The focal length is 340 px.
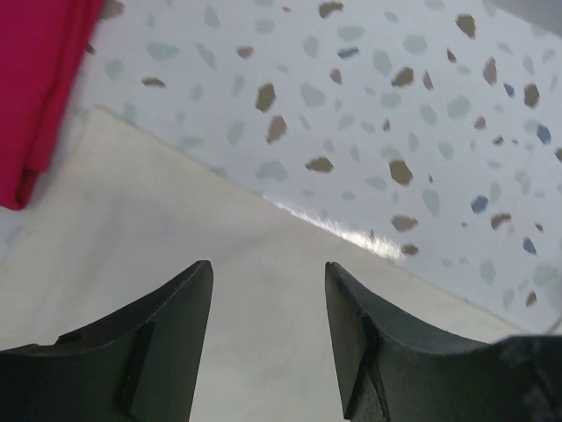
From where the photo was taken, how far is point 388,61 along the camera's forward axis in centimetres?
25.2

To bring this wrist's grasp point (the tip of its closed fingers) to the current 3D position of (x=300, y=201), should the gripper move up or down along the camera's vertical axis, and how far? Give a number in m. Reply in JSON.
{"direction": "up", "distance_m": 0.033}

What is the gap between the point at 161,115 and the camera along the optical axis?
8.93 inches

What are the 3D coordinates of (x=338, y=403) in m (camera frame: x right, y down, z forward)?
(0.038, 0.138, 0.247)

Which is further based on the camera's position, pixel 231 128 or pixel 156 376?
pixel 231 128

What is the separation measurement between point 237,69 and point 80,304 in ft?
0.613

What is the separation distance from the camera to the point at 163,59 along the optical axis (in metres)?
0.227

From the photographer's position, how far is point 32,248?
21.4 cm

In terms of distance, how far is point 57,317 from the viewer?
21.6 cm

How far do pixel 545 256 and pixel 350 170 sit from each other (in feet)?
0.588

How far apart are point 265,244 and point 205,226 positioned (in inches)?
1.70

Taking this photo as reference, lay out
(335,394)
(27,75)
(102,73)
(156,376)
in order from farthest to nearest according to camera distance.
(335,394) → (102,73) → (27,75) → (156,376)

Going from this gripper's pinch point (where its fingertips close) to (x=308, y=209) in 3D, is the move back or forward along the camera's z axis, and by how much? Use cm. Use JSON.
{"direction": "forward", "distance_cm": 9.5}

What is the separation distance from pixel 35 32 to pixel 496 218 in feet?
1.117

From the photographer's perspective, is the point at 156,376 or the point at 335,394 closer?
the point at 156,376

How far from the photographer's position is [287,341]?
241 mm

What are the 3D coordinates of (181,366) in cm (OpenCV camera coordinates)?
(-3.2, 4.6, 10.3)

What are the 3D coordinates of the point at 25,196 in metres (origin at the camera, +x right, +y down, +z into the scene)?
(-0.160, -0.011, 0.207)

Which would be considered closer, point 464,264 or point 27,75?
point 27,75

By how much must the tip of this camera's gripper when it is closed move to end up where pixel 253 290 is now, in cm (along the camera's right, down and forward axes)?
(-1.5, 2.9, 8.9)

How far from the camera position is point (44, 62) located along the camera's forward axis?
201 mm

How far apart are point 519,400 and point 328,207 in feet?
0.699

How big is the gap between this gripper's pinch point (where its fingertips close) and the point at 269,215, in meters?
0.093

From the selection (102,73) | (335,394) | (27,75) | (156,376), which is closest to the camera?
(156,376)

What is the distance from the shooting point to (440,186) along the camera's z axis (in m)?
0.260

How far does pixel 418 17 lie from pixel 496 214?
0.537ft

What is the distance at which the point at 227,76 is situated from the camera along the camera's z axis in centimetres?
23.4
